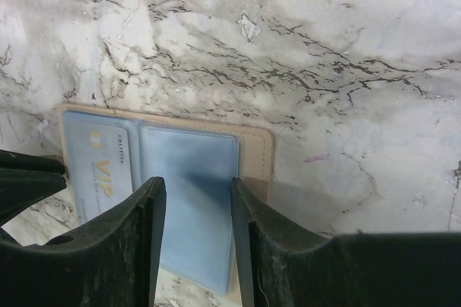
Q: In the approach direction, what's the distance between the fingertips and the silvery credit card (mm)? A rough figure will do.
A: 47 mm
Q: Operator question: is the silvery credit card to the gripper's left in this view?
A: yes
